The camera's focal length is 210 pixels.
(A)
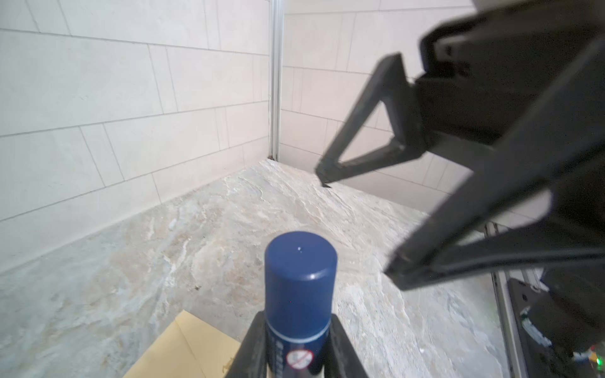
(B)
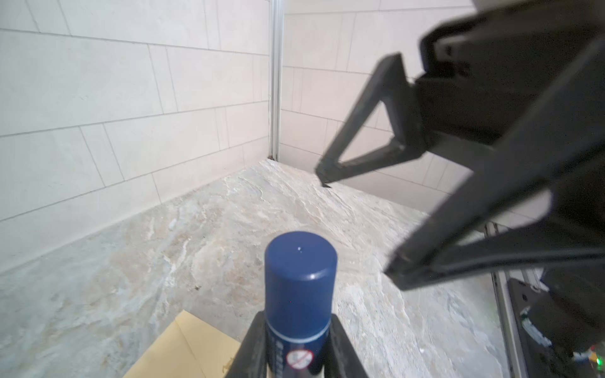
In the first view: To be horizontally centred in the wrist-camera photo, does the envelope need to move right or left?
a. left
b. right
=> b
